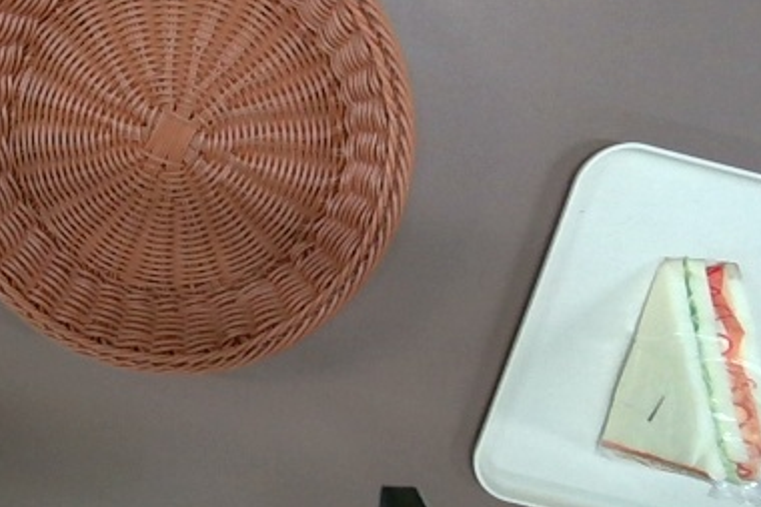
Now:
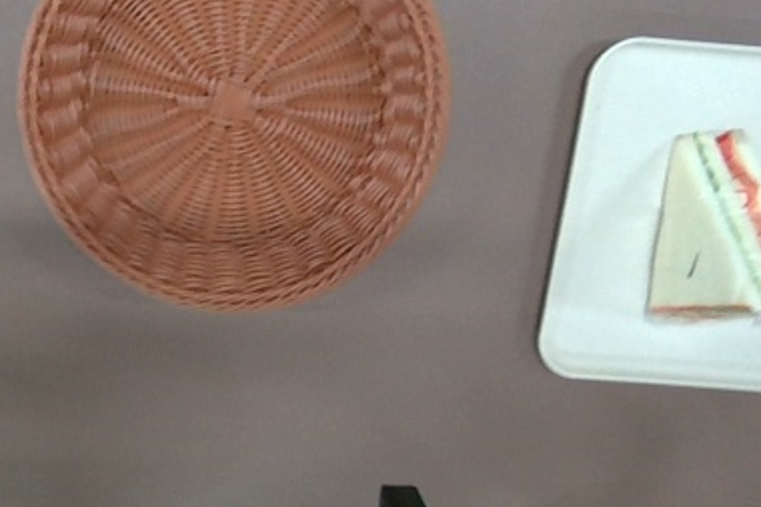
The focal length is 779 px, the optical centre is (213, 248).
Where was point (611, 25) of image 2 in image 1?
[610, 124]
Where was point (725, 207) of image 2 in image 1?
[702, 351]
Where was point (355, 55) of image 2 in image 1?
[318, 108]
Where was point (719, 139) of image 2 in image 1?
[710, 270]
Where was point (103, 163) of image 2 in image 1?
[21, 181]
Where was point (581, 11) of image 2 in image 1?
[581, 102]
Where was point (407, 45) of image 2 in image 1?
[374, 109]
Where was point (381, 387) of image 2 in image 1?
[294, 473]
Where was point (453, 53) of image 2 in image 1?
[430, 124]
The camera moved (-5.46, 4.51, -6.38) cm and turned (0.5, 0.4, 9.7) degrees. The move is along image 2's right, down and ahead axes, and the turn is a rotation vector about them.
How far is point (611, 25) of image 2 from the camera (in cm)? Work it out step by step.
Same point in image 1: (610, 124)
Lens distortion: small
Without the rotation = (610, 124) rotated by (-0.5, -0.4, -9.7) degrees = (577, 67)
Shift in y = 67 - 25 = 42 px
Pixels from centre = 67 - 248 = -181 px
Depth = (focal length * move down - pixels from centre * move ahead) / shift = (779 * 4.51 - (-181) * (-6.38)) / 42 = (3513.29 - 1154.78) / 42 = 2358.51 / 42 = 56.2 cm
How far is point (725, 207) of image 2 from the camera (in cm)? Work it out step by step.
Same point in image 1: (702, 351)
Lens distortion: small
Without the rotation = (702, 351) rotated by (-0.5, -0.4, -9.7) degrees = (706, 274)
Shift in y = 274 - 207 = 67 px
Pixels from centre = 274 - 248 = 26 px
Depth = (focal length * move down - pixels from centre * move ahead) / shift = (779 * 4.51 - 26 * (-6.38)) / 67 = (3513.29 - (-165.88)) / 67 = 3679.17 / 67 = 54.9 cm
